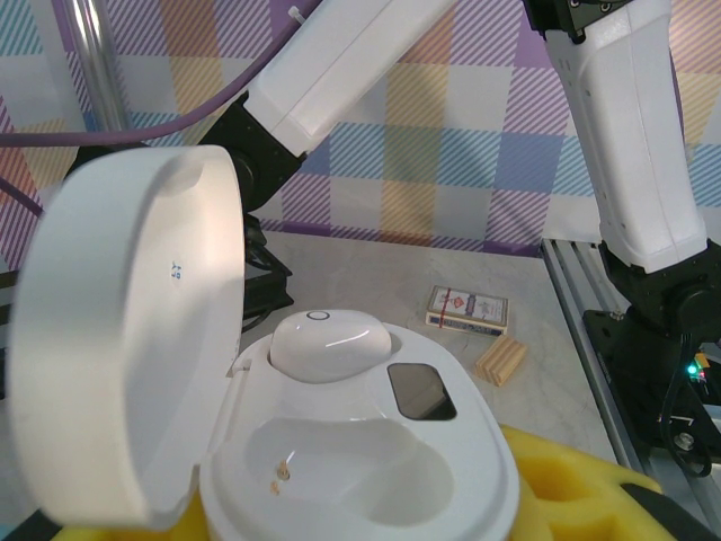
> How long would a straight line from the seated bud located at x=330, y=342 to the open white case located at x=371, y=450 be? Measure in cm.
Just about 2.5 centimetres.
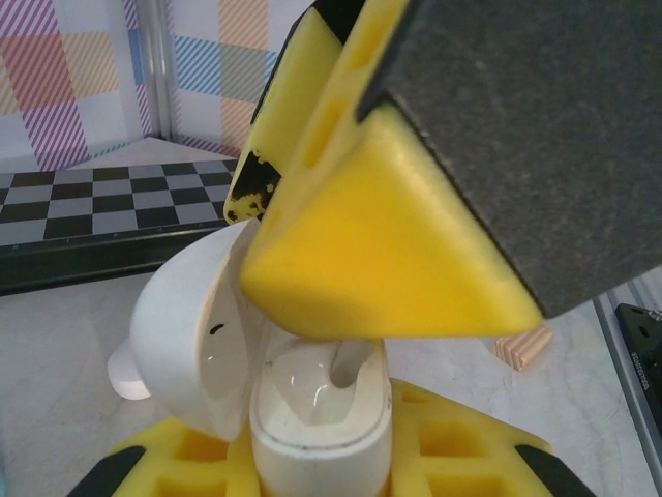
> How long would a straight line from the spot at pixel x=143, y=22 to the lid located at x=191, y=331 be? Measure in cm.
Just about 79.4 centimetres.
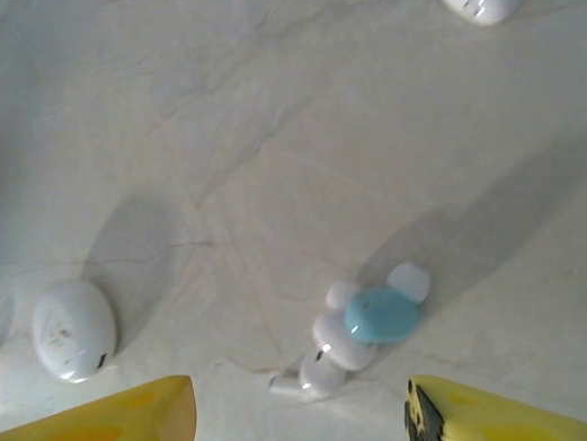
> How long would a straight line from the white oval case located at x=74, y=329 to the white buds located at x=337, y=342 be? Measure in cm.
Just about 12.9 centimetres.
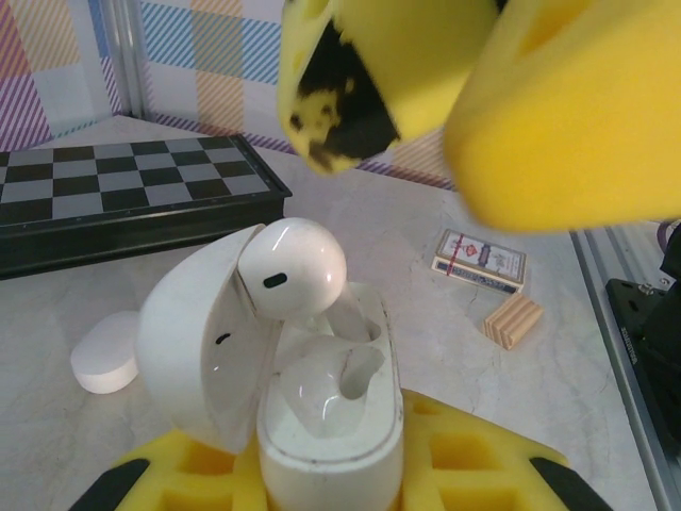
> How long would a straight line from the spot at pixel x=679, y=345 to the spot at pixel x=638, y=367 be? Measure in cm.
Just about 3.4 centimetres.
